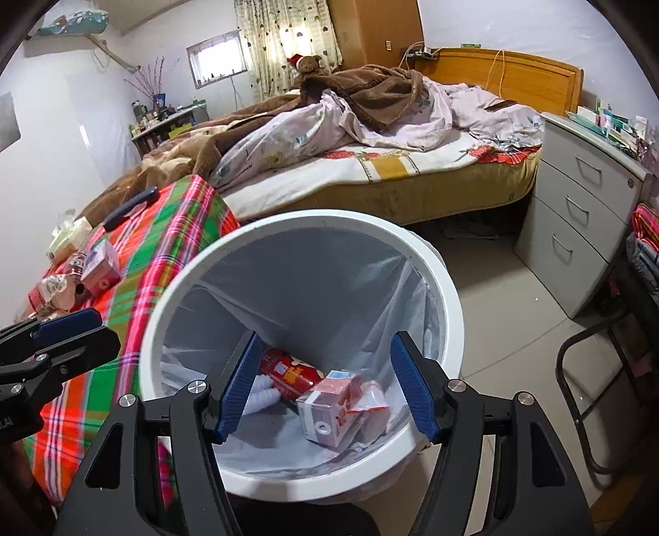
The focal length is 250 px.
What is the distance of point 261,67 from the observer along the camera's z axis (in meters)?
1.79

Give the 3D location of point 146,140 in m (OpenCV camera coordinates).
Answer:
(-1.697, -1.286, 1.751)

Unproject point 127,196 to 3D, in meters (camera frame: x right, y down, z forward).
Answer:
(-0.558, -0.221, 0.539)

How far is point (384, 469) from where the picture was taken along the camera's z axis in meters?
0.09

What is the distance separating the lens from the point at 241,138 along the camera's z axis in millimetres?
613

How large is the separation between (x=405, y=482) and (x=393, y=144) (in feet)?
2.88

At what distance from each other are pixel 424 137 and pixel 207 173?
632mm

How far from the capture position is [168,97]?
1.77 m

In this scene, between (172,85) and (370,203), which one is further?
(172,85)

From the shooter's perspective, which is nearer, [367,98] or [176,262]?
[176,262]

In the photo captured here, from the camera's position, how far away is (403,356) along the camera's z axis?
0.10 meters

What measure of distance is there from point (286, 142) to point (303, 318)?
52.7cm

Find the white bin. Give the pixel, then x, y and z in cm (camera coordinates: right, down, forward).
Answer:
(436,271), at (7.8, -0.2, 16.3)

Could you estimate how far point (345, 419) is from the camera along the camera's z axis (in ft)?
0.66

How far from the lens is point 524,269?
29.13 inches

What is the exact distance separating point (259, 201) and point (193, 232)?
273 millimetres

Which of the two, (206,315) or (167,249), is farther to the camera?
(167,249)

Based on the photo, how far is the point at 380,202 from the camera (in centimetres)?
60.3
